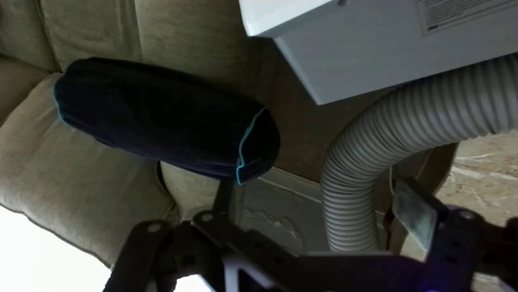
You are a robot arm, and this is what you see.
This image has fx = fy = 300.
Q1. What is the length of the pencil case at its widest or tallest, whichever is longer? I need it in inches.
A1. 16.8

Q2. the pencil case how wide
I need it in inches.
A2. 6.5

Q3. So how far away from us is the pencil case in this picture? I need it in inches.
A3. 18.9

